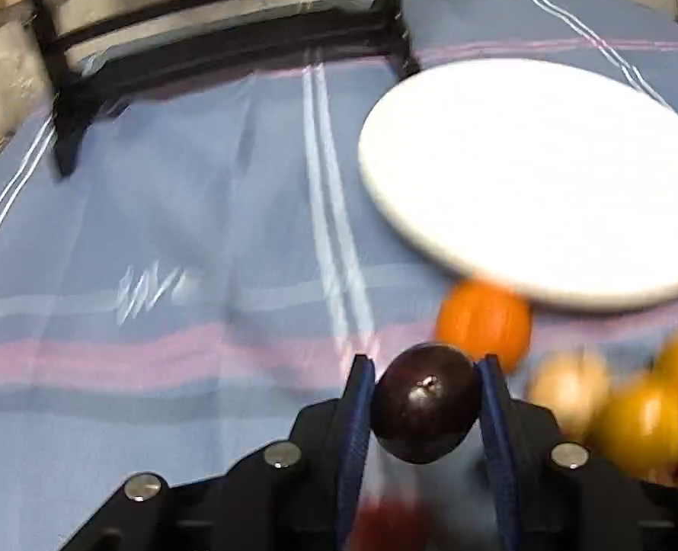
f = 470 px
Q1. What distance is the white plate at (x=546, y=184) from the camera at? Roughly is fine.
A1. 29 cm or so.

Q2. Is point (x=303, y=123) more in the foreground than the dark purple plum at (x=424, y=412)? (yes/no)
A2. no

Q3. depth check: point (x=561, y=227) vs point (x=305, y=530), which is farther
A3. Point (x=561, y=227).

Q4. Point (x=253, y=504) to the white plate at (x=546, y=184), how far? Roughly is fine.
A4. About 28 cm apart.

Q5. Less than 4 cm between the lens and point (x=253, y=504)? (yes/no)
A5. no

Q6. Report the depth value at point (x=323, y=515). Roughly is fine.
A6. Around 7 cm.

